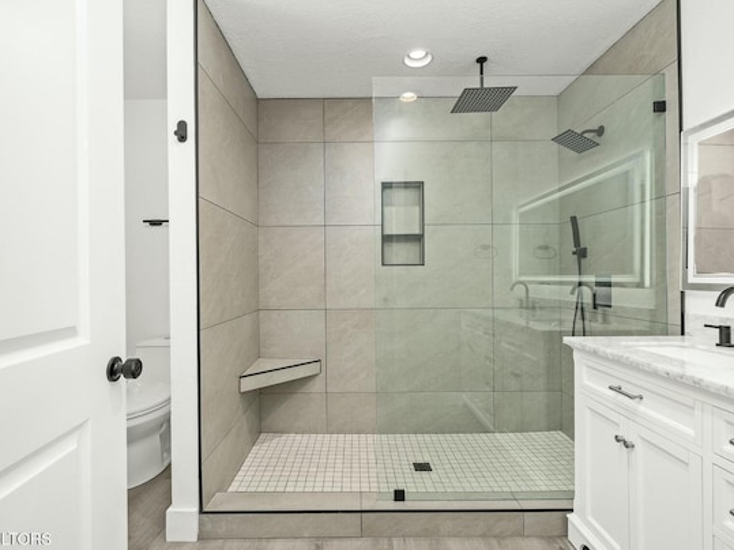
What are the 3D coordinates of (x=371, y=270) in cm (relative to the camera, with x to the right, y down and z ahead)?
(3, -3, 307)

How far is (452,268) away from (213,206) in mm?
1200

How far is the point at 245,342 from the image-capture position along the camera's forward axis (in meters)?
2.63

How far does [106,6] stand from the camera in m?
1.00

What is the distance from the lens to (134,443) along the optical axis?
2.27m

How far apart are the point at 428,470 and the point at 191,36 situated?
2275mm

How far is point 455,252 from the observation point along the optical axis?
80.2 inches

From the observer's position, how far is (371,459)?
2568 mm

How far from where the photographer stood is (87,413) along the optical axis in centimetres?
92

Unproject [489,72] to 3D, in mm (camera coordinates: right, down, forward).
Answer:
(769, -1271, 2660)

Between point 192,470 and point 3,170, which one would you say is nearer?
point 3,170

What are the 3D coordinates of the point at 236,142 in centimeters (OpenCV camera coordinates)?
(-76, -77, 246)

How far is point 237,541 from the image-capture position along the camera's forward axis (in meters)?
1.91

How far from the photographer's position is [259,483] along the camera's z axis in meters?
2.24

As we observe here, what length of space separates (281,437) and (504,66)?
9.32 feet

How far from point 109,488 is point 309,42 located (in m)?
2.24

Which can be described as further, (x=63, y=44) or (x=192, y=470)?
(x=192, y=470)

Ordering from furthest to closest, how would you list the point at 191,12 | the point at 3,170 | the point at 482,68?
the point at 482,68 → the point at 191,12 → the point at 3,170

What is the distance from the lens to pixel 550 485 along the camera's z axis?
2.00m

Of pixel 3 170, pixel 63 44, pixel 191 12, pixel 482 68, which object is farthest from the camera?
pixel 482 68

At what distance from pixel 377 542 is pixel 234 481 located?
86cm

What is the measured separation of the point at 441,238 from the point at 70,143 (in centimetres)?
152

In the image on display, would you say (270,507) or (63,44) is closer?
(63,44)
